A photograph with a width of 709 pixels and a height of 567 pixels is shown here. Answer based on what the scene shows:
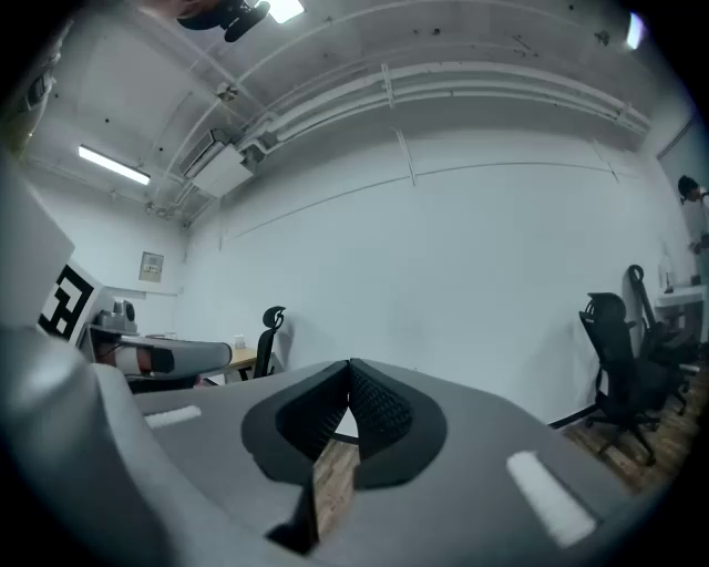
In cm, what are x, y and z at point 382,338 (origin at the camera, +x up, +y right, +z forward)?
(-42.4, 21.6, 121.8)

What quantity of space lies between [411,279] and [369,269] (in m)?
0.339

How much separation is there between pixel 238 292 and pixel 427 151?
2.703 meters

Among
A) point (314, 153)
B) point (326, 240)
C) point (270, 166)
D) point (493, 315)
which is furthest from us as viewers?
point (270, 166)

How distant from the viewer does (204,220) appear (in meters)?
2.903

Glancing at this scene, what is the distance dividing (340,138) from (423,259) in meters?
1.764

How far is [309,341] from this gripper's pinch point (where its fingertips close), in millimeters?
1502

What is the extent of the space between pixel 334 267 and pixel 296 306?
21.39 inches

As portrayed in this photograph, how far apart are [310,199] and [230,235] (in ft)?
5.226

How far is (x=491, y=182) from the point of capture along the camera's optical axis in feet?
3.340

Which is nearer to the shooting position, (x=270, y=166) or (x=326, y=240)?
(x=326, y=240)

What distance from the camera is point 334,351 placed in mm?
1361

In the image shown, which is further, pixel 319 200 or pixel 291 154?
pixel 291 154

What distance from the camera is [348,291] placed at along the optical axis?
1.376m

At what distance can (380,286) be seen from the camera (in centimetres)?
127.6

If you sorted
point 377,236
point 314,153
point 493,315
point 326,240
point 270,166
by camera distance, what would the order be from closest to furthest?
point 493,315 → point 377,236 → point 326,240 → point 314,153 → point 270,166

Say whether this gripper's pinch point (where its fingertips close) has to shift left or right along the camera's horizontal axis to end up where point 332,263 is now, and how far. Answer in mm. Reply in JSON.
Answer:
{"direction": "left", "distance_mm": 182}

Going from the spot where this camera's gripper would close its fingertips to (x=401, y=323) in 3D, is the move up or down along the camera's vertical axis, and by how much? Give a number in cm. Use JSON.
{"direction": "down", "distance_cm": 25.2}

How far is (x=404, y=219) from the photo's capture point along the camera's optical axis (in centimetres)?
126.6

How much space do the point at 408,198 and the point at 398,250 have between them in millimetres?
467

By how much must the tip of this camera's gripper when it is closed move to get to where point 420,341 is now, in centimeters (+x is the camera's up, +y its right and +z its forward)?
(-37.2, 47.9, 100.5)

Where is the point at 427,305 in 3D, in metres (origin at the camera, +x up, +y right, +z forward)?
(-0.163, 0.519, 1.130)

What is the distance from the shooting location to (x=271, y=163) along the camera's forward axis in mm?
2105

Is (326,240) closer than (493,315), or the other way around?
(493,315)

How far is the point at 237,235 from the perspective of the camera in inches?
85.00

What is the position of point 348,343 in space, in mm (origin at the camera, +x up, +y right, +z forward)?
(-505, -47, 1320)

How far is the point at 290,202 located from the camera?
178.4 centimetres
